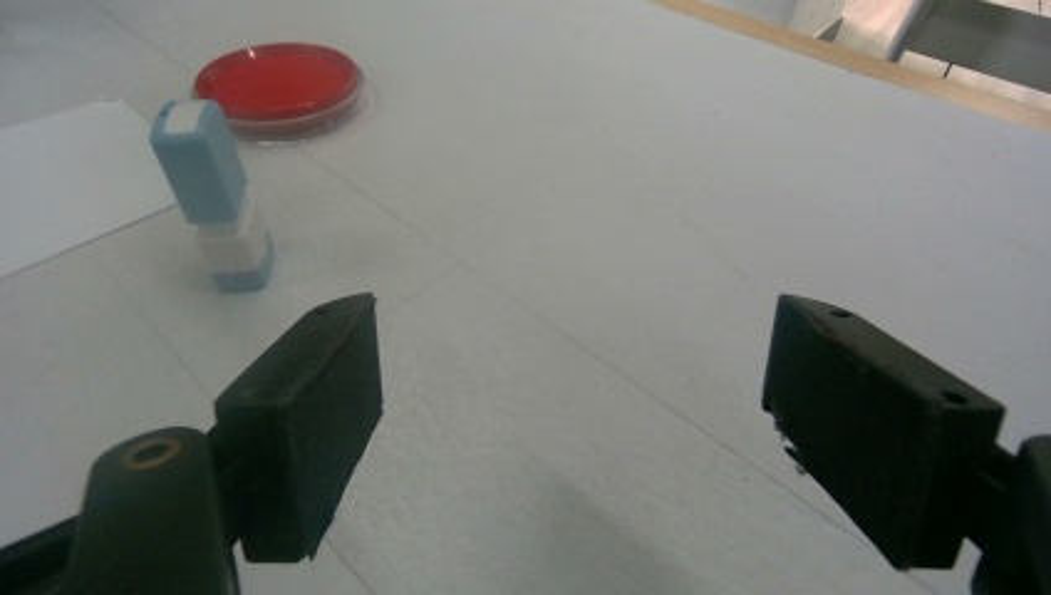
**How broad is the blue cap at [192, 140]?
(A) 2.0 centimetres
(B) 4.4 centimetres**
(A) 2.0 centimetres

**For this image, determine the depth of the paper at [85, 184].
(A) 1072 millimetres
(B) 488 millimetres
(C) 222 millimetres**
(C) 222 millimetres

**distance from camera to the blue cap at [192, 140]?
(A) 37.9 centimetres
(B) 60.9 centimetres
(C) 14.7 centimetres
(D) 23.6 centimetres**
(C) 14.7 centimetres

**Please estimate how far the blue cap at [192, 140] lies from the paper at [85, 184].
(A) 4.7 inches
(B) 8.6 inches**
(A) 4.7 inches

